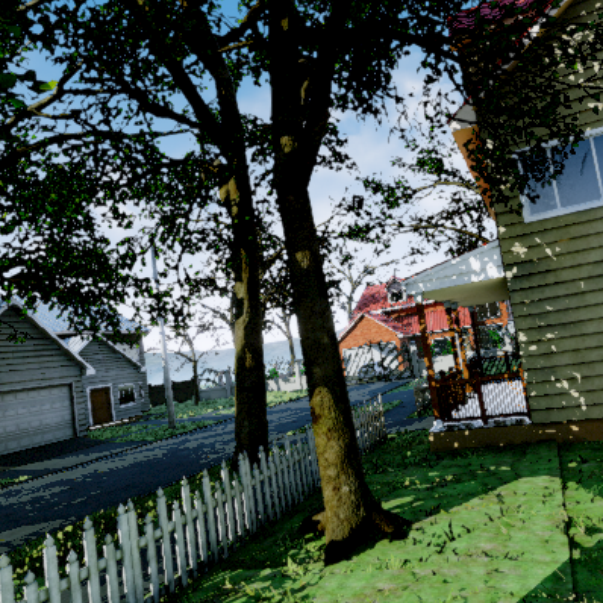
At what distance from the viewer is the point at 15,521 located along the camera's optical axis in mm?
10696

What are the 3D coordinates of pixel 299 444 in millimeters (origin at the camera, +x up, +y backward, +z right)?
(-2393, -8097, 14)

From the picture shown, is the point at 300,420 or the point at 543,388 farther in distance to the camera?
the point at 300,420

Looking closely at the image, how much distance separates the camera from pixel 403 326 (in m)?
46.4

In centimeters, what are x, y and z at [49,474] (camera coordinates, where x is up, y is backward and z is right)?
(-564, -1671, -800)

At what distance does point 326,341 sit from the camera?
565 cm

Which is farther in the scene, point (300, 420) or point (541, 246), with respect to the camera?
point (300, 420)

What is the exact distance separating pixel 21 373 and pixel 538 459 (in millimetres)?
20679

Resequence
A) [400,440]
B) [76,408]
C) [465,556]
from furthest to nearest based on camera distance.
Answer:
[76,408] → [400,440] → [465,556]

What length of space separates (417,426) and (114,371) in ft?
78.5

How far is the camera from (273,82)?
5.94 m

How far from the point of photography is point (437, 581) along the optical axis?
13.9ft

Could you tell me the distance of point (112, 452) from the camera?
19.6 metres

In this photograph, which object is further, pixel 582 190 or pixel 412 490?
pixel 582 190

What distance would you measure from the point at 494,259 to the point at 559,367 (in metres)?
2.32

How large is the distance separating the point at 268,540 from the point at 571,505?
3.80m

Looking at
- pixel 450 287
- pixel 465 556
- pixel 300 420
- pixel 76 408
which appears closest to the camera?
pixel 465 556

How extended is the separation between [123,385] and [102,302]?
1700cm

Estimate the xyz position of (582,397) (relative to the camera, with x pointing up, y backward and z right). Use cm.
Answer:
(-173, -811, 506)

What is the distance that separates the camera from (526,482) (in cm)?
638

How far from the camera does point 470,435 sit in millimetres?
9014

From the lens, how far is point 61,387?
22953 millimetres

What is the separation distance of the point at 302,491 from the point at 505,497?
3313 millimetres
